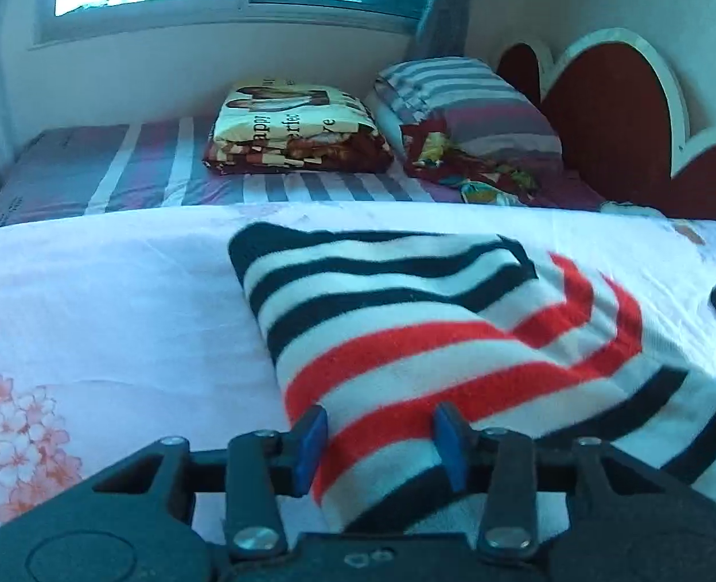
<question>Which is the more distant of the point at <32, 219> and the sweater at <440, 349>? Return JSON.</question>
<answer>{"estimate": "point at <32, 219>"}</answer>
<question>Where along the depth axis is the point at <115, 127>, counting from the camera, in centimetres? Return JSON.</question>
<answer>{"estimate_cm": 131.9}</answer>
<question>From the camera, how far is the point at <661, 122>, in centimetres? Return JSON.</question>
<answer>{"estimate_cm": 98.8}</answer>
<question>For my depth test, please say which of the point at <474, 341> and the point at <649, 191> is the farther object. Return JSON.</question>
<answer>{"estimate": "point at <649, 191>"}</answer>
<question>Which is farther out, the point at <258, 216> or the point at <669, 116>? Return JSON.</question>
<answer>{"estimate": "point at <669, 116>"}</answer>
<question>Let me check the distance from the sweater at <440, 349> to the point at <649, 191>. [centimetres] Return JSON.</question>
<answer>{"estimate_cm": 130.3}</answer>
<question>Using depth, how far is the point at <258, 216> from the point at <32, 219>, in centimetres? Return JSON.</question>
<answer>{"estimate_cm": 86.4}</answer>
